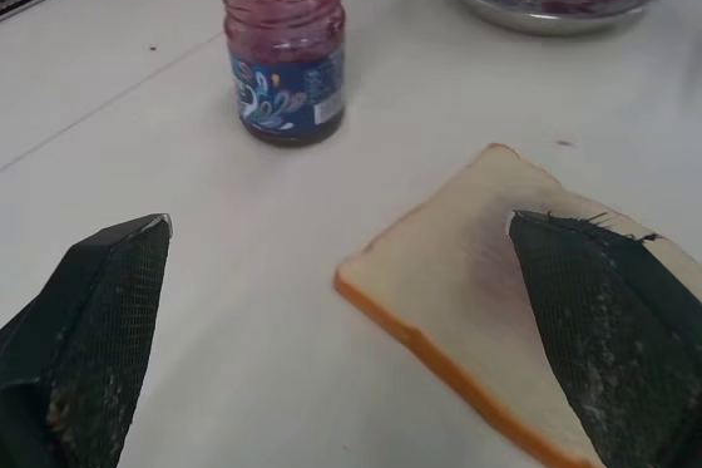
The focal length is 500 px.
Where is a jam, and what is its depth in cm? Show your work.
Location: (285, 14)
Edges: (229, 52), (342, 47)
Span in the image = sqrt((342 - 229)^2 + (52 - 47)^2) = 113 px
Real span: about 5.1 cm
Distance = focal length * real span / span in the image = 500 * 5.1 / 113 = 22.6 cm
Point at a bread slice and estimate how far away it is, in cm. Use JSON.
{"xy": [439, 280], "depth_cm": 18.2}
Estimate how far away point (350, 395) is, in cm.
17.0
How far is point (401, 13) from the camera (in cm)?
34.4
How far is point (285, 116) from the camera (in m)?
0.24
